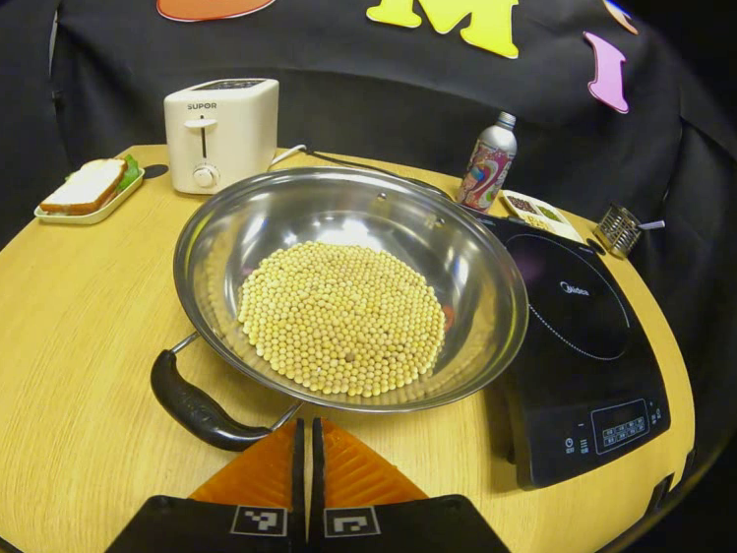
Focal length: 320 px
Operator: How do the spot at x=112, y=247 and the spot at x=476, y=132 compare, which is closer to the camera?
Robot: In the depth comparison of the spot at x=112, y=247 and the spot at x=476, y=132, the closer one is the spot at x=112, y=247.
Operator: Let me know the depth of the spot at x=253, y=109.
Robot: The z-distance from the camera to the spot at x=253, y=109 is 28.9 centimetres.
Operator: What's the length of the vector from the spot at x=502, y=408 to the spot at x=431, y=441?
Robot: A string stretched from the spot at x=502, y=408 to the spot at x=431, y=441 would measure 7.2 centimetres.
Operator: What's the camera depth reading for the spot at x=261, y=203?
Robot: The distance between the lens and the spot at x=261, y=203 is 27.6 centimetres.
